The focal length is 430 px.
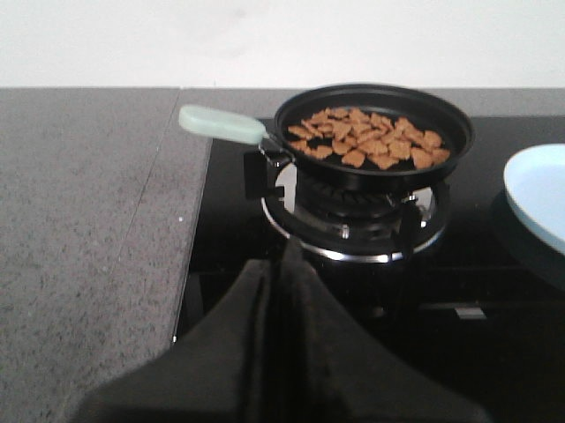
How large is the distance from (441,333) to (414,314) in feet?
0.072

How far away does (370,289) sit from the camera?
0.334 meters

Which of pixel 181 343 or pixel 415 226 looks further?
pixel 415 226

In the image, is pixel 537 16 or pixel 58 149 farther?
pixel 537 16

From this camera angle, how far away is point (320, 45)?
0.611 m

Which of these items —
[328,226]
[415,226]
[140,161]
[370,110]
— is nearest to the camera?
[415,226]

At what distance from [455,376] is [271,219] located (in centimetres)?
18.9

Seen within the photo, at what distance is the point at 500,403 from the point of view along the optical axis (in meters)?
0.265

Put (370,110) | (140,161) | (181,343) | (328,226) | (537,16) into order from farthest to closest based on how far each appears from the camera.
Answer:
(537,16) → (140,161) → (370,110) → (328,226) → (181,343)

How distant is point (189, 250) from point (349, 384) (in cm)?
32.2

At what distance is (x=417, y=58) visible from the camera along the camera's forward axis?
2.062ft

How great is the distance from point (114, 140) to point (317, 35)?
1.001 ft

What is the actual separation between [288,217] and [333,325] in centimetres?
29.8

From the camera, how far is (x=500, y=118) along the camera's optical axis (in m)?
0.572

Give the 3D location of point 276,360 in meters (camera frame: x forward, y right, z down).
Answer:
(0.097, -0.001, 0.038)

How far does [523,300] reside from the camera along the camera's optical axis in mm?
327

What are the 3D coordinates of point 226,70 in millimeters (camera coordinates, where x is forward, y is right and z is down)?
(630, -83, -176)

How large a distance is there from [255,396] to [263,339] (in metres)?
0.019

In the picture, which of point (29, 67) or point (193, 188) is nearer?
point (193, 188)

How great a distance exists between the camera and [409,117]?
424mm

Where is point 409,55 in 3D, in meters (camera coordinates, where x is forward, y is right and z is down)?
(0.625, 0.181, -0.196)

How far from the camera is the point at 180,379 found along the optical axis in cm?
6.1

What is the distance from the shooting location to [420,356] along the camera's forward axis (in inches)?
11.39
